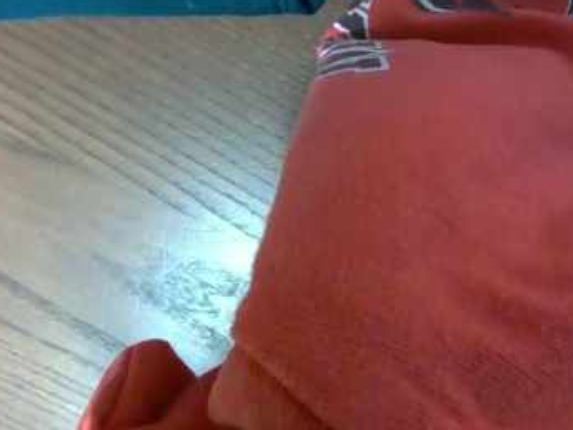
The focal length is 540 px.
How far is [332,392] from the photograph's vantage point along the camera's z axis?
0.260ft

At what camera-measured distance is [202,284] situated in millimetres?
242

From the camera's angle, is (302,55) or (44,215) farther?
(44,215)

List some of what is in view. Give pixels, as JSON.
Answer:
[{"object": "shirt", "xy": [520, 257]}]

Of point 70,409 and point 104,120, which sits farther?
point 70,409

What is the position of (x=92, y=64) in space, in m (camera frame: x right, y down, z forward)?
(-0.080, -0.062, 0.227)

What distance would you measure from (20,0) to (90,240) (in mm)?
110

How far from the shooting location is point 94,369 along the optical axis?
0.26 metres

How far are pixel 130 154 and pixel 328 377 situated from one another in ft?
0.58

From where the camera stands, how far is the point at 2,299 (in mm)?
255

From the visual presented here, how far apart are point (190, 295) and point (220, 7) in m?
0.13

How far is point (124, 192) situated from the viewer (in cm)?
23.7

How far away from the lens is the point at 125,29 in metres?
0.22

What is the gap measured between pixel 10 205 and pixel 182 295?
8.6 cm

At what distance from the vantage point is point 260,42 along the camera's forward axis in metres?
0.22

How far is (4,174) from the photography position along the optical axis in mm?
242

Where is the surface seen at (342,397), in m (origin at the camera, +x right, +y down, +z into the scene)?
(0.008, 0.027, 0.079)
